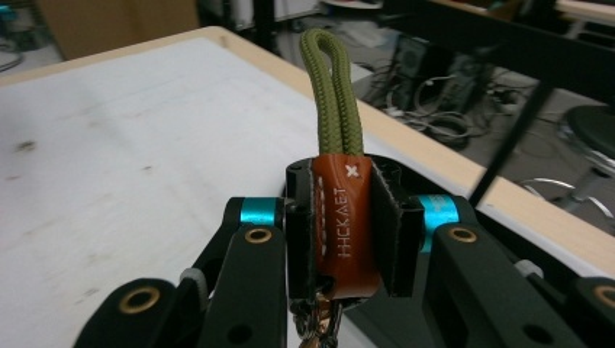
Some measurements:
Could you estimate how far the spot at pixel 345,305 is from the camera, in cm? Leave out the unit.
Answer: 9
i need the depth for the spot at pixel 92,209
Report lengths in cm. Leave out the unit.
Answer: 31
Which is at less depth: the spot at pixel 189,123 or the spot at pixel 109,21?
Answer: spot at pixel 189,123
What depth would a depth sensor at the camera report for the spot at pixel 118,81, in cm? Leave out the unit.
Answer: 49
